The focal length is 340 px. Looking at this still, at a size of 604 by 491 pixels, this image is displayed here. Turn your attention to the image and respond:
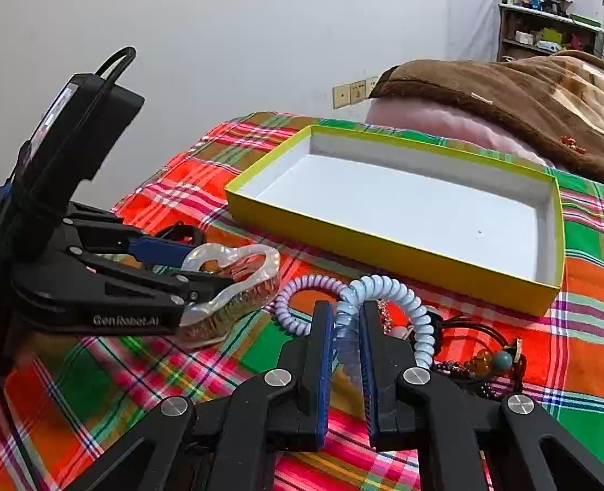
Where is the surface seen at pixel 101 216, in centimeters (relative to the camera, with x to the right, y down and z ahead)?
(-14.2, -1.8, 20.8)

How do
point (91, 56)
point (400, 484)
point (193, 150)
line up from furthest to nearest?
point (91, 56)
point (193, 150)
point (400, 484)

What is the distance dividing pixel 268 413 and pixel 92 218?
194 mm

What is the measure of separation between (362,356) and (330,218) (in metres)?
0.201

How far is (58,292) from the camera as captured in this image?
0.106m

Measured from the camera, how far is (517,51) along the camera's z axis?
165.5cm

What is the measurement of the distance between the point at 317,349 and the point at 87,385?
0.201m

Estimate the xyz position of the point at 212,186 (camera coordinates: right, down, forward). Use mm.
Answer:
(-98, -63, 355)

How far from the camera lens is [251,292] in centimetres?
20.8

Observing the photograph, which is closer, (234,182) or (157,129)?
(234,182)

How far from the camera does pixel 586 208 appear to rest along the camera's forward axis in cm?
25.6

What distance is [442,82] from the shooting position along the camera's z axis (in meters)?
0.497

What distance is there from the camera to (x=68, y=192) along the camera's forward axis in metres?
0.108

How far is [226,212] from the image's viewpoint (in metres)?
0.319

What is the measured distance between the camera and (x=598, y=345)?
154 mm

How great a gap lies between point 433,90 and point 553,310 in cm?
43.7

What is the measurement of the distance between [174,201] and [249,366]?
0.689ft

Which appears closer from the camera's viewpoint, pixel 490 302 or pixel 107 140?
pixel 107 140

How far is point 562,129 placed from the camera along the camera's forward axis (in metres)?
0.443

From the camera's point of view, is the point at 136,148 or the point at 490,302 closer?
the point at 490,302

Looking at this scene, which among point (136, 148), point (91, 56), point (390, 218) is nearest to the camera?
point (390, 218)

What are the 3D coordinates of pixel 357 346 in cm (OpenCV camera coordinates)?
(2.0, 3.8, 12.1)

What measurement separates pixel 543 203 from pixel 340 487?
298mm
